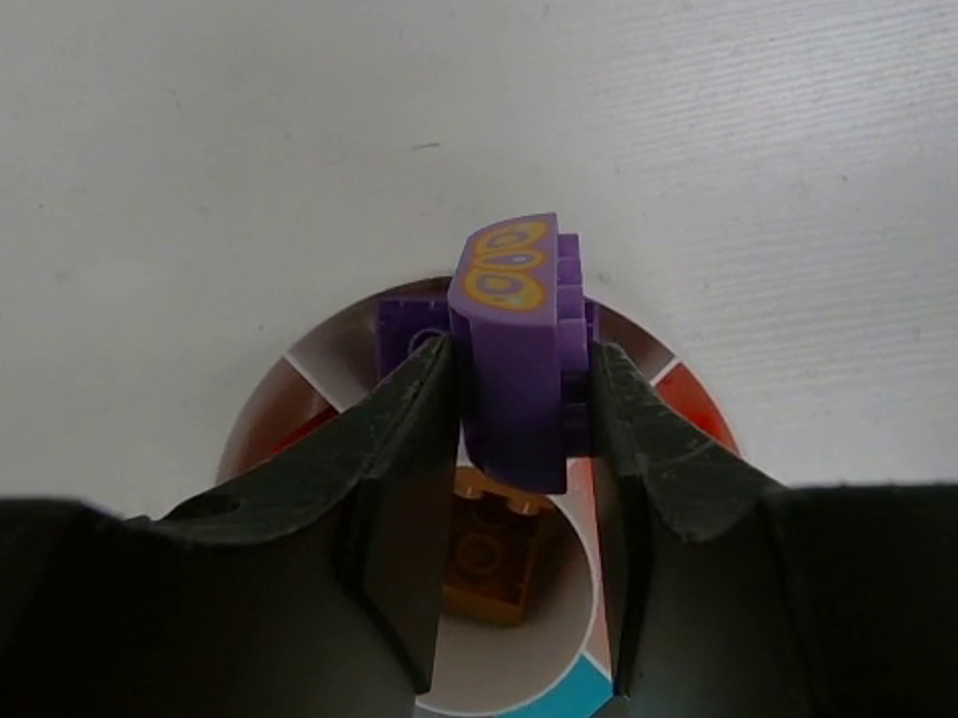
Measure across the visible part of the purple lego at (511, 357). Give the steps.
True span ≈ 2.1 cm
Endpoints: (464, 364), (588, 348)
Span in pixels = √((588 - 464)² + (364 - 348)²) = 125 px
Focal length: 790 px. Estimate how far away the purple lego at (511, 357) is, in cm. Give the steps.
Depth = focal length × true span / span in pixels = 790 × 2.1 / 125 = 13.3 cm
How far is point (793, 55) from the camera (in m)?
0.289
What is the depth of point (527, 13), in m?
0.291
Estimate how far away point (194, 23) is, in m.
0.294
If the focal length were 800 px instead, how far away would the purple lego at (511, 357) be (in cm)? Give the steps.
Depth = focal length × true span / span in pixels = 800 × 2.1 / 125 = 13.4 cm
